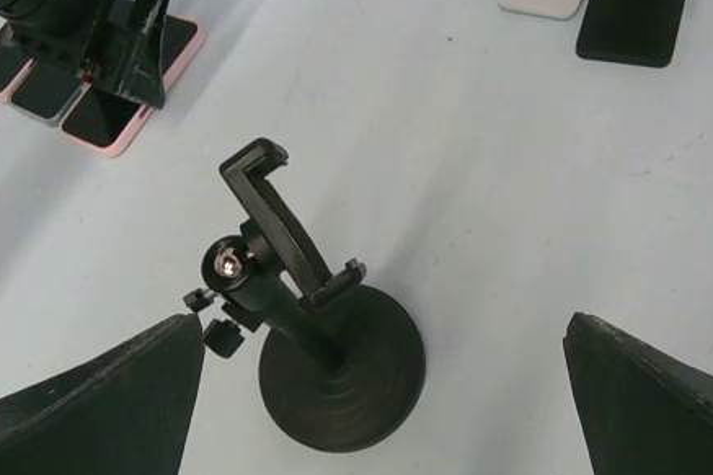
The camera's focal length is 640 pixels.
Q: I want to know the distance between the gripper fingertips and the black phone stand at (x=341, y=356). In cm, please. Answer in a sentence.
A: The separation between the fingertips and the black phone stand at (x=341, y=356) measures 26.9 centimeters.
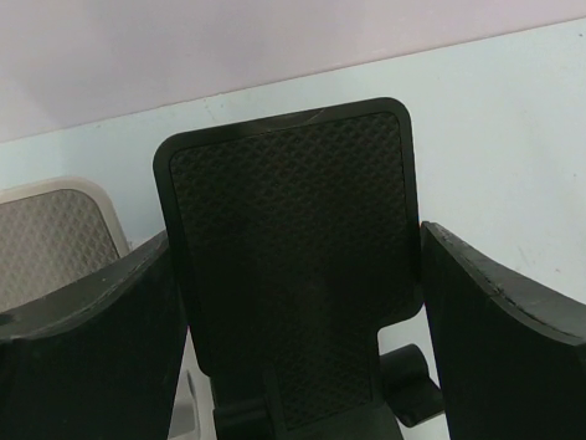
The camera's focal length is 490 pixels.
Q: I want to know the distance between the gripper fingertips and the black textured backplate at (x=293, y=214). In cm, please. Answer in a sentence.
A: The separation between the fingertips and the black textured backplate at (x=293, y=214) measures 2.3 centimeters.
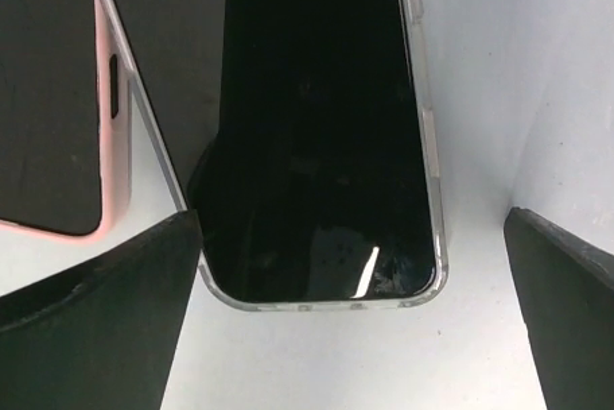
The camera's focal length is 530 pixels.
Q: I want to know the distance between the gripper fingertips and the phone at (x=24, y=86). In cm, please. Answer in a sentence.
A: The separation between the fingertips and the phone at (x=24, y=86) measures 9.7 centimeters.
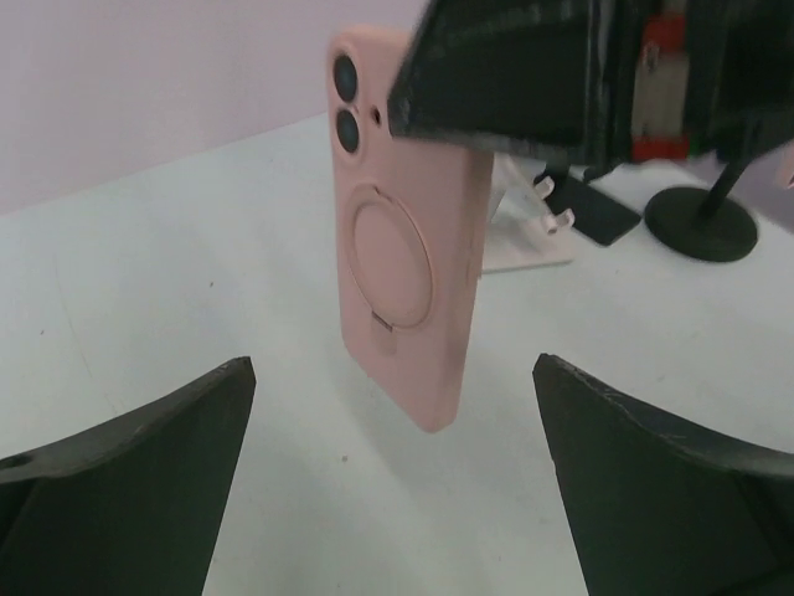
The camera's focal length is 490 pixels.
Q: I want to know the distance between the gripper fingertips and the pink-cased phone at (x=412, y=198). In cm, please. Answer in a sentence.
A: The separation between the fingertips and the pink-cased phone at (x=412, y=198) measures 5.1 centimeters.
